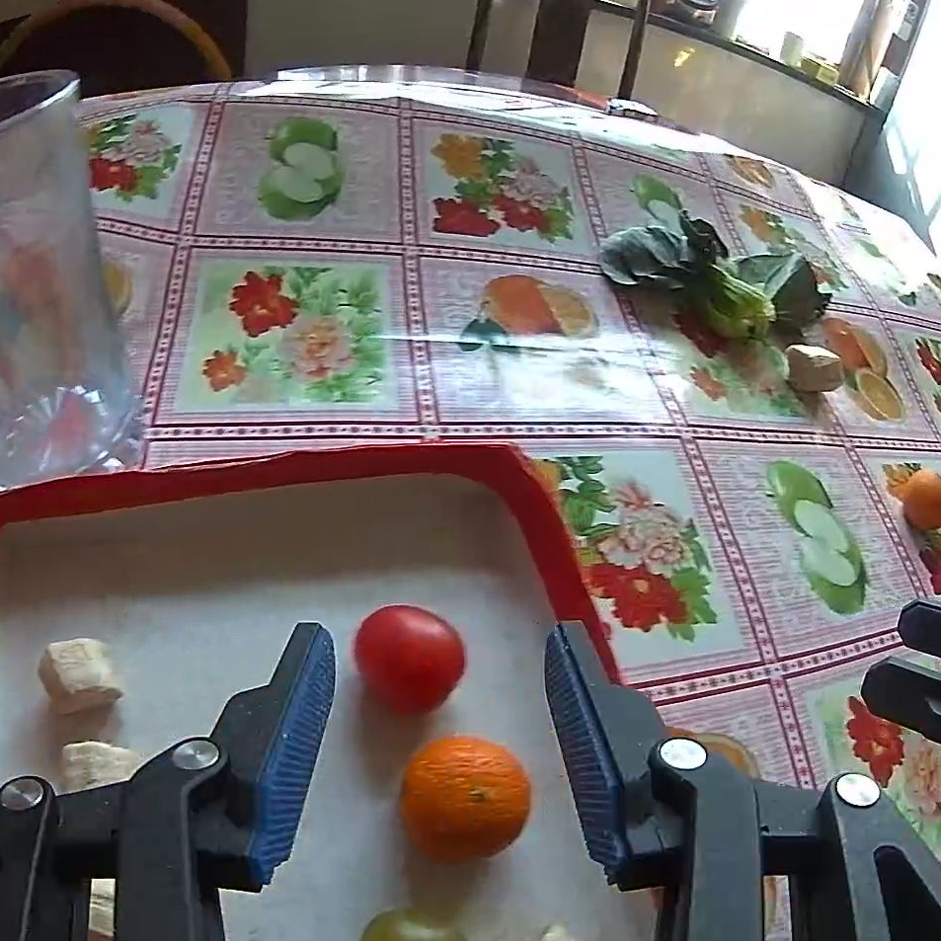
Rejecting the object shown higher in the frame, which of the red tomato at pixel column 410, row 656 or the small orange at pixel column 465, row 799 would be chosen?
[A] the red tomato [B] the small orange
Answer: B
If the photo is revealed on screen with an upward wipe, which of the small orange at pixel column 465, row 799 or the red tomato at pixel column 410, row 656 shows up first?
[A] the red tomato [B] the small orange
Answer: B
